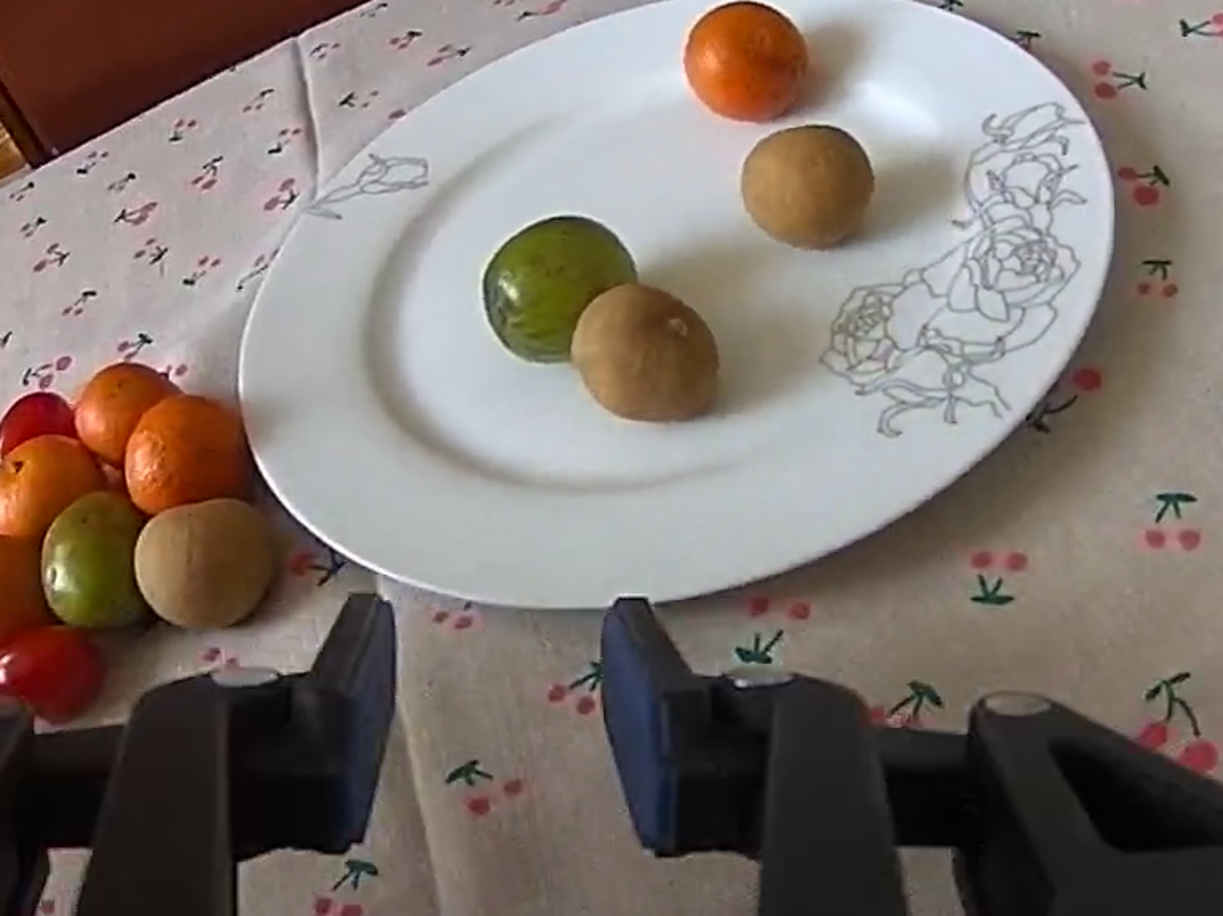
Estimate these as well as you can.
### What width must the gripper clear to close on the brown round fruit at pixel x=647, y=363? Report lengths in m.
0.028 m.

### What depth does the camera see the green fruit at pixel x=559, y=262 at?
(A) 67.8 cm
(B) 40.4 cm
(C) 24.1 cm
C

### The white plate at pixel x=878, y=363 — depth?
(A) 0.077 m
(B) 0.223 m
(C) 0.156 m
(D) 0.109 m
B

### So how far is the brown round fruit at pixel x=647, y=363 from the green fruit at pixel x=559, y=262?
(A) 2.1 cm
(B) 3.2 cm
B

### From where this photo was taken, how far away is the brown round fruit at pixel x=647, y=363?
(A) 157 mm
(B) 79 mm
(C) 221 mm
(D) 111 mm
C

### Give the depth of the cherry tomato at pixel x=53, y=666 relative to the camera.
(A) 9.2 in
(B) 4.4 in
A

